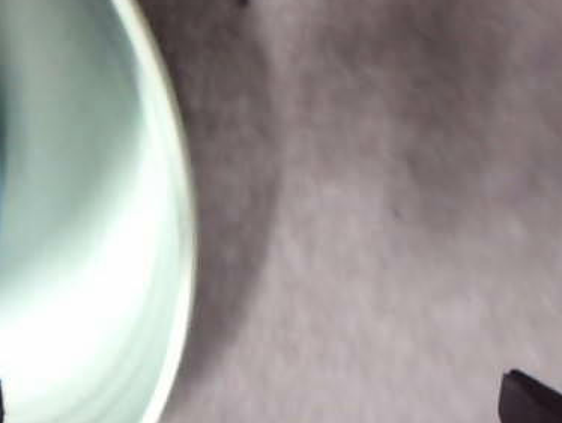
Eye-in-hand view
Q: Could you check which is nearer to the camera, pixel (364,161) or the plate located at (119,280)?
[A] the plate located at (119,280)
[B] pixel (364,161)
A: B
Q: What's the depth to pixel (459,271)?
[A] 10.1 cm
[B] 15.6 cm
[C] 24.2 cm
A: B
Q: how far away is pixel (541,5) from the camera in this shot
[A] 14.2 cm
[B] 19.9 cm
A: A
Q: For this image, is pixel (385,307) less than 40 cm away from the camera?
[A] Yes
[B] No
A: A
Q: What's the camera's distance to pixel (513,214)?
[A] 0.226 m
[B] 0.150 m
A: B
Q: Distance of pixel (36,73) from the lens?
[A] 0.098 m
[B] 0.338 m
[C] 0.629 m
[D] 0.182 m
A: D
